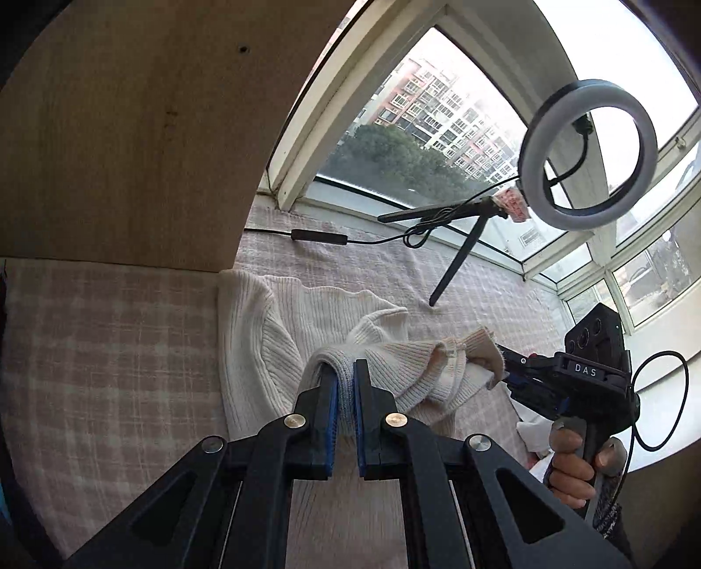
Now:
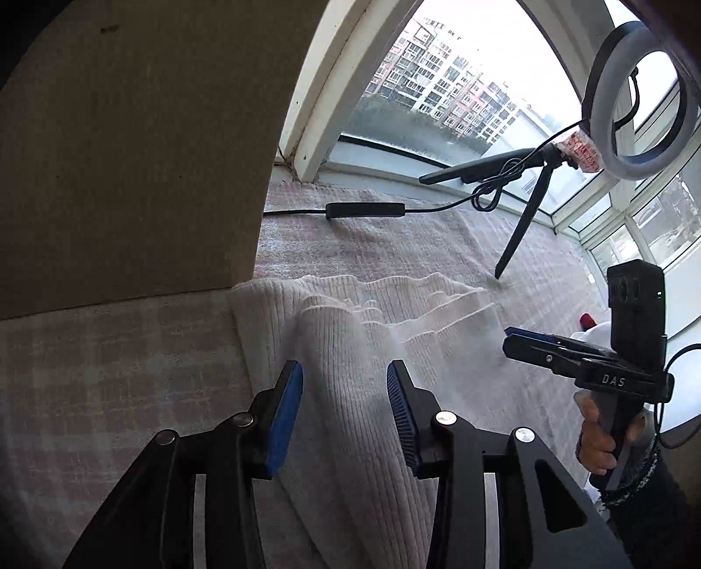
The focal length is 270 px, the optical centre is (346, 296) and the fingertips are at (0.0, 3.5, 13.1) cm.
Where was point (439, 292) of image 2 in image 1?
[366, 305]
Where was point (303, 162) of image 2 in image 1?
[283, 194]
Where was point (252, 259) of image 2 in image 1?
[234, 256]
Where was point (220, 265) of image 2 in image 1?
[211, 254]
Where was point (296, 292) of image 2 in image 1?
[258, 283]
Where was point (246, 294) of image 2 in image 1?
[227, 278]
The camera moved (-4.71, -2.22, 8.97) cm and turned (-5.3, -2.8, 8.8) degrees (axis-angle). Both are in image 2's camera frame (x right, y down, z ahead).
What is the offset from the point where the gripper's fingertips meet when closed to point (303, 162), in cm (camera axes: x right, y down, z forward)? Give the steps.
Match in image 1: (283, 194)
Lens distortion: too large to triangulate
Depth by eye: about 22.9 cm
Right of the camera: about -4.1 cm
Down from the camera: about -12.6 cm
From the fingertips = (right, down, depth) - fingertips = (-4.1, -12.6, 22.9) - (0.0, 3.5, 13.1) = (-4.1, -16.1, 9.8) cm
Between the fingers? no
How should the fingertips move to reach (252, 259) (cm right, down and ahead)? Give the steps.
Match in image 1: (234, 256)
Lens distortion: too large to triangulate
Depth by eye: about 15.4 cm
Right of the camera: about -5.6 cm
Down from the camera: about -2.2 cm
From the fingertips = (right, down, depth) - fingertips = (-5.6, -2.2, 15.4) - (0.0, 3.5, 13.1) = (-5.6, -5.7, 2.3) cm
Between the fingers? no
